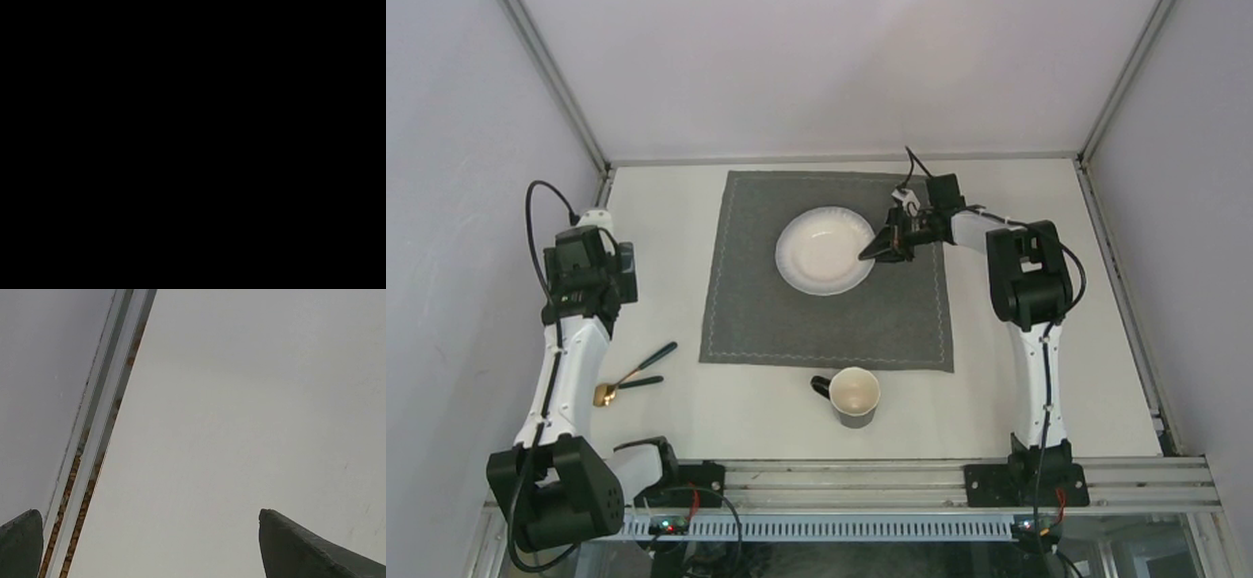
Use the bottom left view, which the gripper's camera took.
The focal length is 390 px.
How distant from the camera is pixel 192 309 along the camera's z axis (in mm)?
328

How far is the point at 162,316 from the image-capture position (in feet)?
1.101

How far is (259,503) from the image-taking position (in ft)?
0.971

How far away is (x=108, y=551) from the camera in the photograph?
1.065 ft

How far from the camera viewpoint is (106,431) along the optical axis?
0.350 metres

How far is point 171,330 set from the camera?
1.091ft

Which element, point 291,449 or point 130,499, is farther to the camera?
point 130,499

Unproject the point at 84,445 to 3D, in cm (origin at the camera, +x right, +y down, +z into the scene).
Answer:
(-10.3, 1.1, 36.7)

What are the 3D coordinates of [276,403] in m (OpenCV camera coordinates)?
(0.061, -0.021, 0.301)

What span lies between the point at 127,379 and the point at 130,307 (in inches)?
2.76

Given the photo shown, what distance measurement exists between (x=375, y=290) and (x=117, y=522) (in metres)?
0.259

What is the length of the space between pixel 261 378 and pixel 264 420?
32mm

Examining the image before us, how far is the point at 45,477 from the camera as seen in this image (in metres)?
0.374

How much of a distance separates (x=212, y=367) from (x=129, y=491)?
12.1 cm

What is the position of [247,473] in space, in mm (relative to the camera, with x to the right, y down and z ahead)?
(41, 30, 301)

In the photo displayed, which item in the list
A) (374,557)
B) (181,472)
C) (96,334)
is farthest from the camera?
(96,334)

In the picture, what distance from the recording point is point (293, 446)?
0.294 metres

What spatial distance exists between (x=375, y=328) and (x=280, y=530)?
21.7 centimetres

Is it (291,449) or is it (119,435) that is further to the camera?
(119,435)

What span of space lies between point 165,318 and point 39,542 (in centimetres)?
24.2

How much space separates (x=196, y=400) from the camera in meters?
0.319

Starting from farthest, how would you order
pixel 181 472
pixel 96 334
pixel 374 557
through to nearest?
pixel 96 334 → pixel 181 472 → pixel 374 557
